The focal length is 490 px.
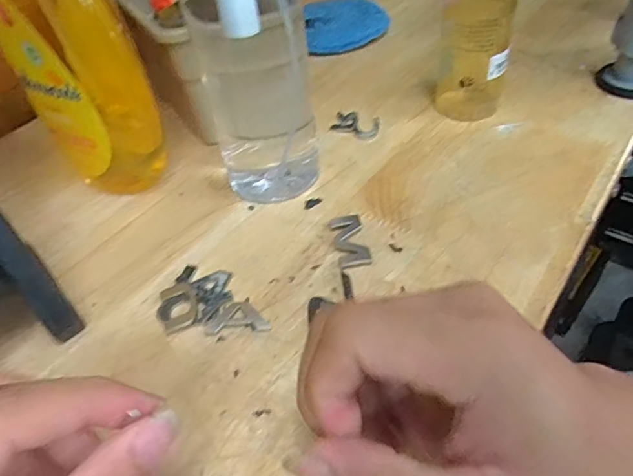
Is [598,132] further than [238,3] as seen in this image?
Yes

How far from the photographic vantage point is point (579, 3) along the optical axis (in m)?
0.527

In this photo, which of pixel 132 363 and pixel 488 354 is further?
pixel 132 363

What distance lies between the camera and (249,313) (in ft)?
0.903

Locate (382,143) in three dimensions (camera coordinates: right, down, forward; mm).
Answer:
(51, -72, 381)

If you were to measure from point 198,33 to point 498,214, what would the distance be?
0.212 m

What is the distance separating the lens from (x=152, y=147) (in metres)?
0.372

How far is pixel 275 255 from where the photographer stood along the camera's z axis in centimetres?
30.7

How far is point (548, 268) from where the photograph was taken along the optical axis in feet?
0.921

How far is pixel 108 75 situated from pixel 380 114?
21.2 centimetres

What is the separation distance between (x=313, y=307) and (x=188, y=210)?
0.422ft

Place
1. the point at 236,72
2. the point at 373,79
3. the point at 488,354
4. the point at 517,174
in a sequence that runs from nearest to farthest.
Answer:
1. the point at 488,354
2. the point at 236,72
3. the point at 517,174
4. the point at 373,79

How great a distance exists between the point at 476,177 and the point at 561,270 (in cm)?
9.0

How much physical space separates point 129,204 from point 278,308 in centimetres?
15.3

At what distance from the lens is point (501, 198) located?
0.326m

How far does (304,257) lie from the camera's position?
0.304 metres

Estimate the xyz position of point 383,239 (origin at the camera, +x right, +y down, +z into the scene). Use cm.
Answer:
(4.2, 0.1, 30.8)

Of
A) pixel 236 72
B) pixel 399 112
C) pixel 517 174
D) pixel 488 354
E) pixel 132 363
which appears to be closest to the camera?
pixel 488 354

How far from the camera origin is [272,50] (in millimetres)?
285

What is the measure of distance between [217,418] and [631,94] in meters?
0.387

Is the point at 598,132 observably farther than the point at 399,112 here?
No

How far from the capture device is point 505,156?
356mm

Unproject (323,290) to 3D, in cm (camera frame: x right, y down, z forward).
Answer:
(0.4, 3.0, 28.4)
